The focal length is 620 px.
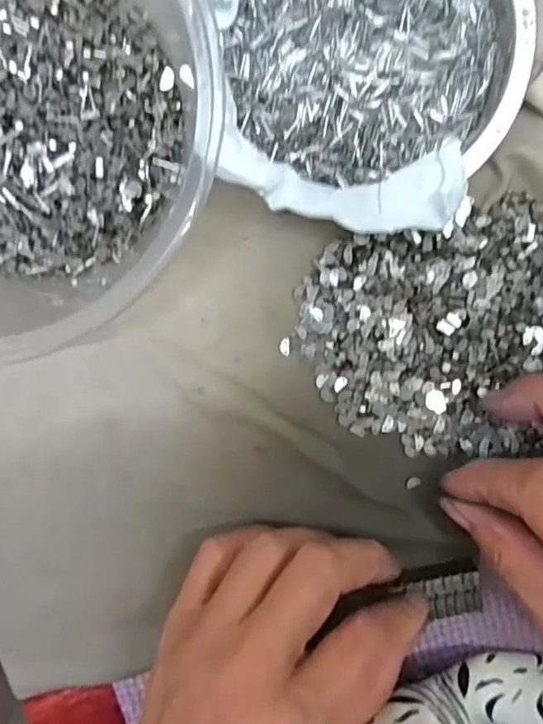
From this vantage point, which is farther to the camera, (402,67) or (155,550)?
(155,550)

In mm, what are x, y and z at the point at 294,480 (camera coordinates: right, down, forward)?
(9, 46, 248)

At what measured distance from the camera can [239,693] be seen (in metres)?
0.199

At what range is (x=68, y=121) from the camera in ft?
0.652

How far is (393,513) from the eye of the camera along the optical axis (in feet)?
0.830

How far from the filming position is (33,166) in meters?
0.201

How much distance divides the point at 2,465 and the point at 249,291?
0.116 meters

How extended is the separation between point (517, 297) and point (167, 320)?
132mm

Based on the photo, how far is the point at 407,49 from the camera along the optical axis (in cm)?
21.8

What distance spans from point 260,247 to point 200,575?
0.123 m

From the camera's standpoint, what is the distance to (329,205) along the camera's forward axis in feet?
0.685

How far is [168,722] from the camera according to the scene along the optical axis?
0.217 m

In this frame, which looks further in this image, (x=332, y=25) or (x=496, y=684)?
(x=496, y=684)

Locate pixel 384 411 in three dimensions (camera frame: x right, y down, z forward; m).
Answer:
(0.045, 0.019, 0.245)

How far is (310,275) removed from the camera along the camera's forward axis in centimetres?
23.5

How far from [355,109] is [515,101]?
0.057 m

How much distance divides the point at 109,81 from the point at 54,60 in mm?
17

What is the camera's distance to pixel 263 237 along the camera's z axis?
23.6 centimetres

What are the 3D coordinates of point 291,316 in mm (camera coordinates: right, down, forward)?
(8, -18, 240)

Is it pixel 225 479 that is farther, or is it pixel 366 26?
pixel 225 479

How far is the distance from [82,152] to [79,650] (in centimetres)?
19.6
